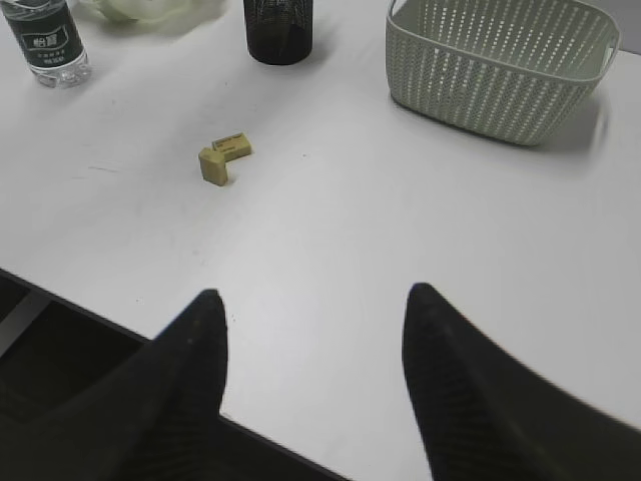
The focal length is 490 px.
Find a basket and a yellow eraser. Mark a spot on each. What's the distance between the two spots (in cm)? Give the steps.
Basket: pixel (499, 69), depth: about 43.0 cm
Yellow eraser: pixel (212, 160), depth: about 42.9 cm
Offset across the image: about 26.1 cm
Depth offset = 43.0 - 42.9 = 0.1 cm
Total distance = sqrt(offset across the image^2 + depth offset^2) = sqrt(26.1^2 + 0.1^2) = 26.1 cm
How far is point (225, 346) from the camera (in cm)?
11.9
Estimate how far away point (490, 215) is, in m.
0.435
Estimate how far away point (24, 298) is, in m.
1.143
